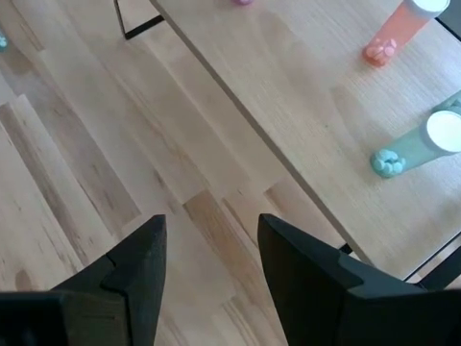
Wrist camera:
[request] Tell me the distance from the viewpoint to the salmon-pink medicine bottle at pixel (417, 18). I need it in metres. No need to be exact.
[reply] The range from the camera to the salmon-pink medicine bottle at pixel (417, 18) is 0.21m.
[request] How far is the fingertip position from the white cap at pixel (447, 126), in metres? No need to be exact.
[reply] Distance from the claw tips to the white cap at pixel (447, 126) is estimated at 0.16m.
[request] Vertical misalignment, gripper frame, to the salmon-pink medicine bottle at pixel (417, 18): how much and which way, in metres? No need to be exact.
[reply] The gripper's vertical error to the salmon-pink medicine bottle at pixel (417, 18), expressed in its own frame, is 0.08m up.
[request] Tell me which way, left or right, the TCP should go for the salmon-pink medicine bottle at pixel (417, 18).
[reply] To bring the tool in line with the salmon-pink medicine bottle at pixel (417, 18), nudge it right.
